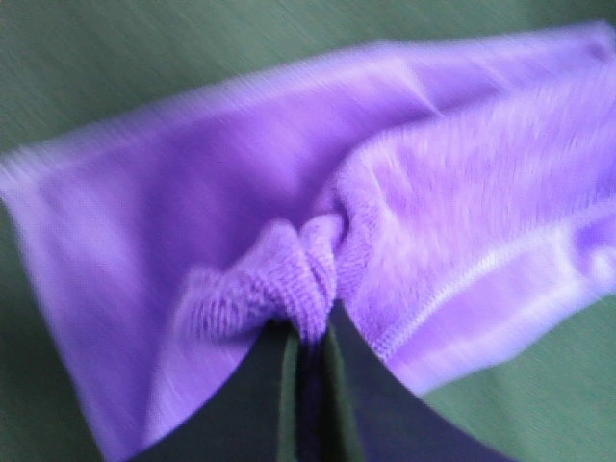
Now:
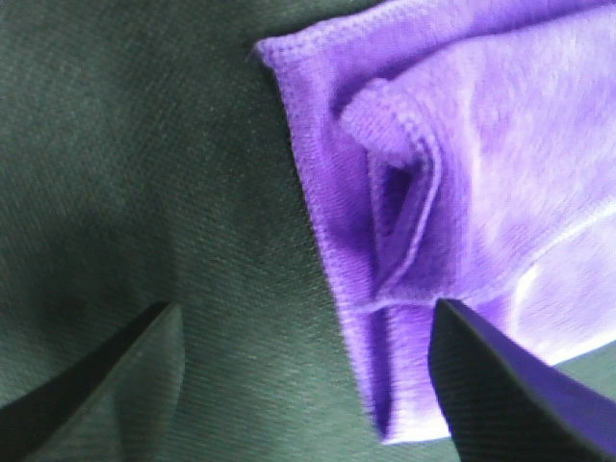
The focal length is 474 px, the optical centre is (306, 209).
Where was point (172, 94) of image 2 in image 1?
out of view
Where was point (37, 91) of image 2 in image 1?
out of view
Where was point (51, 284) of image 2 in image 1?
out of view
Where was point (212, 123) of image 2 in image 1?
out of view
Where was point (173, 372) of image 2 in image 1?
on the gripper
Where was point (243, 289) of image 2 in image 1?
out of view
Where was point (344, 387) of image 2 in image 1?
out of view
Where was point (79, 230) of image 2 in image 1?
out of view
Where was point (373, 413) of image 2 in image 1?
out of view
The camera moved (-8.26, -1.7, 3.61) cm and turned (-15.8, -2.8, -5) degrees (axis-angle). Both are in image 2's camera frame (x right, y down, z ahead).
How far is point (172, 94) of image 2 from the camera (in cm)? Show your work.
Same point in image 1: out of view, so can't triangulate
Depth: about 12.9 cm
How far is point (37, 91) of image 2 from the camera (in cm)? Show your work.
Same point in image 1: out of view, so can't triangulate
Depth: about 12.1 cm
